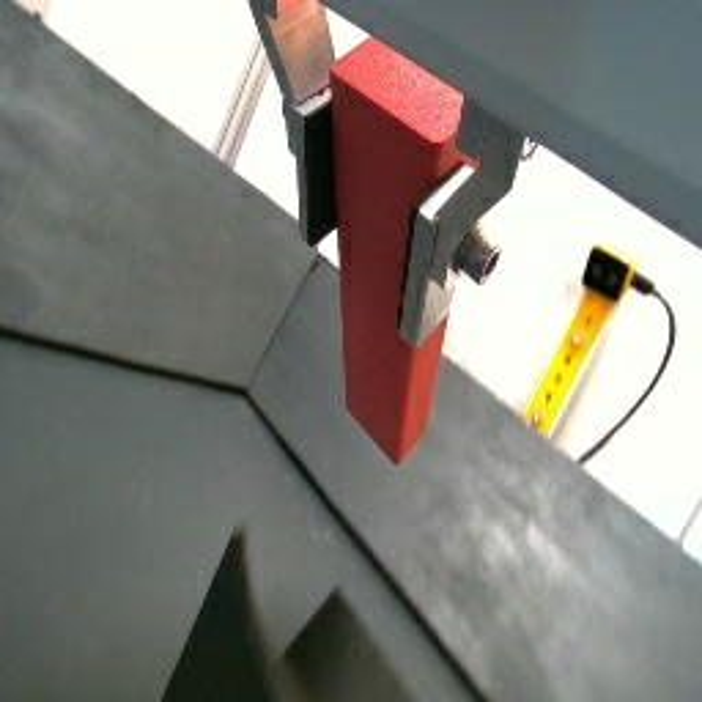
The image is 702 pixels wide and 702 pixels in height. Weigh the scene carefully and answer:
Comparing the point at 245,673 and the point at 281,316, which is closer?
the point at 245,673

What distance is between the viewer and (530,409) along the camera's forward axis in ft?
1.650

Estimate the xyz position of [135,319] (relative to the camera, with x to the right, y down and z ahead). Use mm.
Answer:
(-189, -24, 391)

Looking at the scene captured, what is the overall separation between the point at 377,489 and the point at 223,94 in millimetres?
792

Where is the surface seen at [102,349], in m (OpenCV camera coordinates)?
(-0.204, -0.003, 0.364)

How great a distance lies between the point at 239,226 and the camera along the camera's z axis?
1.706 feet

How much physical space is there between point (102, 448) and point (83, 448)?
0.013 meters

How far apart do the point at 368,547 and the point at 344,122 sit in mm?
310

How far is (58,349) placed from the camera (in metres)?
0.343

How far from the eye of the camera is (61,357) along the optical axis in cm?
33.6

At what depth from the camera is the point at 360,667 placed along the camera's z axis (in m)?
0.225

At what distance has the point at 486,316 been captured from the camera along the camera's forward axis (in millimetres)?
569

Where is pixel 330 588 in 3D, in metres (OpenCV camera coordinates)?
(-0.009, 0.130, 0.317)

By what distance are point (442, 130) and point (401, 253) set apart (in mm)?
34

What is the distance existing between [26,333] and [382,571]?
1.038 feet

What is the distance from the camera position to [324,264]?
63.0 centimetres

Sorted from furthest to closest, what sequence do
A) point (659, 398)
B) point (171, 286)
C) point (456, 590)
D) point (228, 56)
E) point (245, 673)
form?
point (228, 56)
point (659, 398)
point (171, 286)
point (456, 590)
point (245, 673)

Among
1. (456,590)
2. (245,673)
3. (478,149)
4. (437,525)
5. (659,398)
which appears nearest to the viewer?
(478,149)

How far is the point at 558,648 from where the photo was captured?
0.324 meters

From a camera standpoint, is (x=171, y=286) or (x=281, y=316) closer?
(x=171, y=286)

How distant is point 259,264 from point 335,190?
1.340ft

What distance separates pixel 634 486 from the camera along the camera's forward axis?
472mm

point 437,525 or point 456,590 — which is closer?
point 456,590
